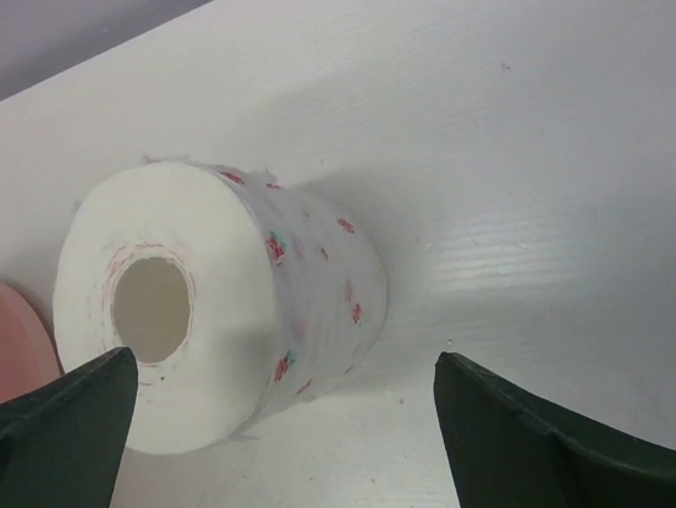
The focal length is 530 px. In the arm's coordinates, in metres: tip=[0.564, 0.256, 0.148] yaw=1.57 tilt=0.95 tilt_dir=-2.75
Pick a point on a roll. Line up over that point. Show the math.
Roll: at (220, 274)
Going straight down, the gripper lands at: (412, 325)
Offset right in the image ≈ -0.034 m
Offset up in the image ≈ 0.024 m
Image right, in the arm's axes = (cos(yaw), sin(yaw)) = (cos(1.57), sin(1.57)) = (0.001, 1.000)
Image up, in the arm's axes = (-sin(yaw), cos(yaw)) = (-1.000, 0.001)
Move = offset right * image right + offset up * image up = -0.034 * (0.001, 1.000) + 0.024 * (-1.000, 0.001) = (-0.024, -0.034) m
New position = tip + move = (0.564, 0.256) + (-0.024, -0.034) = (0.540, 0.222) m
Length of the move = sqrt((-0.024)^2 + (-0.034)^2) = 0.042 m
Lined up already (within 0.02 m)? 0.042 >= 0.02, so no
